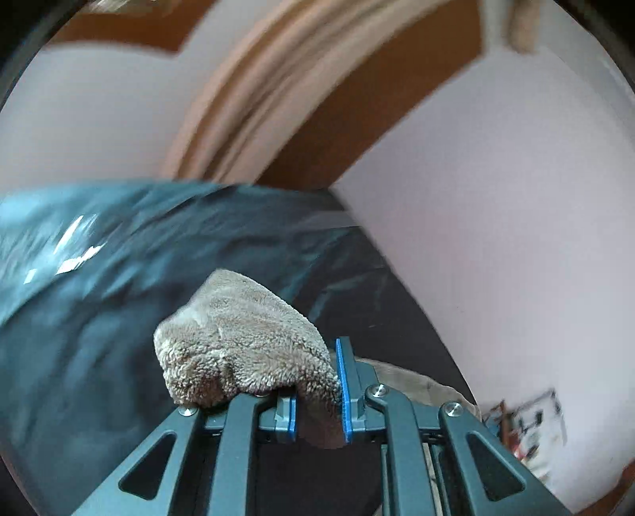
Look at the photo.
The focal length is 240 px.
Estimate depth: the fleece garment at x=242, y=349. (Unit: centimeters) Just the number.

7.7

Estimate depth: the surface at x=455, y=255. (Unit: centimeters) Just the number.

143.5

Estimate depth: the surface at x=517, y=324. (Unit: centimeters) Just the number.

122.9

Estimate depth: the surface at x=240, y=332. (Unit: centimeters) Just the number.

8.3

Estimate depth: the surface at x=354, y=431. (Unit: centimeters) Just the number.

6.1

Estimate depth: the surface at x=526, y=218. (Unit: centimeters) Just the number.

111.7

